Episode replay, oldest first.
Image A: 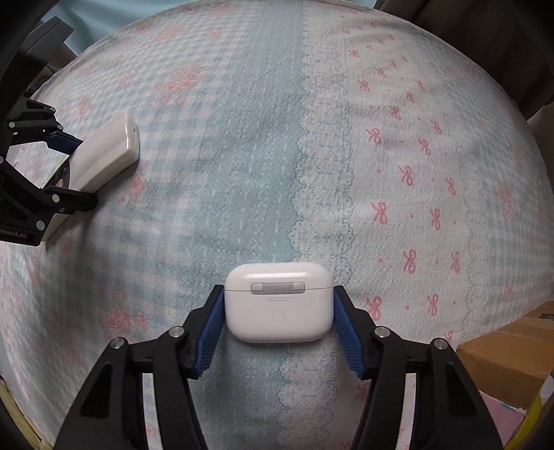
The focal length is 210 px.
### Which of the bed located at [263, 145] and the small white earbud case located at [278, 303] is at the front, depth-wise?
The small white earbud case.

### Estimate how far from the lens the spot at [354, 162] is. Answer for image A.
About 13.0 cm.

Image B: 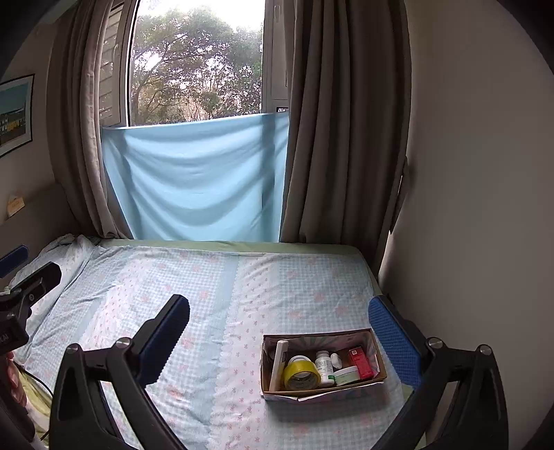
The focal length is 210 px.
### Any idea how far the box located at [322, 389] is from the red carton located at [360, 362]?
About 16.6 cm.

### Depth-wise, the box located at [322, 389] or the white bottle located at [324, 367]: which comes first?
The box.

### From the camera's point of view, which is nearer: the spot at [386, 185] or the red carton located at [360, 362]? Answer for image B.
The red carton located at [360, 362].

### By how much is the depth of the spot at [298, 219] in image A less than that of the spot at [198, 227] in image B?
115.9 cm.

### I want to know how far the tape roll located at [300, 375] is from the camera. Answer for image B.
About 46.7 cm.

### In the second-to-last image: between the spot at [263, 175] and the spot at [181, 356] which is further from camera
The spot at [263, 175].

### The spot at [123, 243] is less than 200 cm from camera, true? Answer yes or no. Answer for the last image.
Yes.

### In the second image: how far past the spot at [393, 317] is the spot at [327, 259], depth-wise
About 86.1 cm.

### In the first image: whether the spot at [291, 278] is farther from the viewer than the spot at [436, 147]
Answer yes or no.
No.

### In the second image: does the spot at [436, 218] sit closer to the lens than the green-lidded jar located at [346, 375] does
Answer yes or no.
No.

